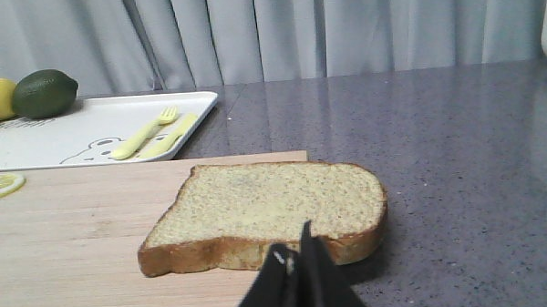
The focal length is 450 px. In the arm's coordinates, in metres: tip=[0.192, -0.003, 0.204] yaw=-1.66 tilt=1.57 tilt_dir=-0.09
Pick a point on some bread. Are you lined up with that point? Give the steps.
Bread: at (269, 209)
Spot straight below the gripper: below the picture
Offset right in the picture ~ -0.022 m
Offset up in the picture ~ 0.149 m
Picture right, in the arm's axes = (cos(yaw), sin(yaw)) = (cos(-1.66), sin(-1.66)) = (-0.089, -0.996)
Picture up, in the arm's axes = (-sin(yaw), cos(yaw)) = (0.996, -0.089)
Move = offset right * picture right + offset up * picture up = -0.022 * (-0.089, -0.996) + 0.149 * (0.996, -0.089) = (0.150, 0.009) m
Target = tip + move = (0.192, -0.003) + (0.150, 0.009) = (0.342, 0.006) m
Length of the move = sqrt(0.150**2 + 0.009**2) = 0.150 m
Lined up (within 0.02 m)? 0.150 >= 0.02, so no
